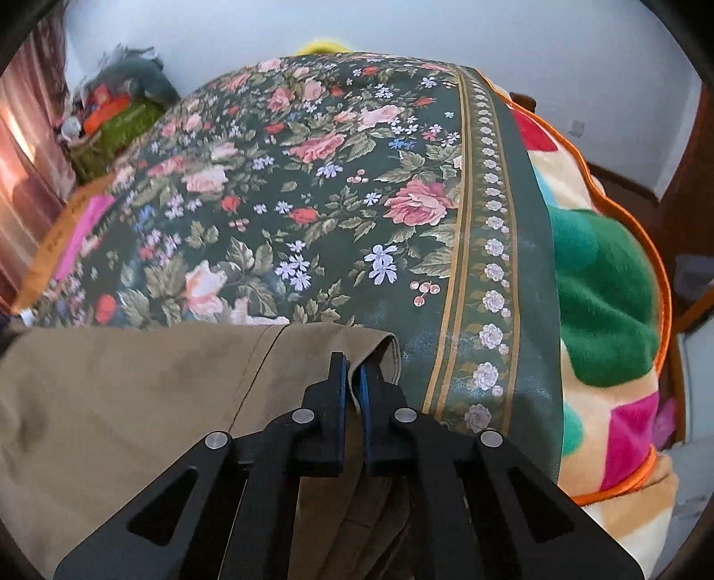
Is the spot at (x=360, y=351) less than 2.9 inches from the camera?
Nope.
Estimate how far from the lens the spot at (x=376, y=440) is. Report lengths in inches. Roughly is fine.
3
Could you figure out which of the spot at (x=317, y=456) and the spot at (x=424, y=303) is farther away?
spot at (x=424, y=303)
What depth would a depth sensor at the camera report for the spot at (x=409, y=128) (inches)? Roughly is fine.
9
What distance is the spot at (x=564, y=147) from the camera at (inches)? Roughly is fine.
7
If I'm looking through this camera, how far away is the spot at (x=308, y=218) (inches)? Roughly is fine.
8
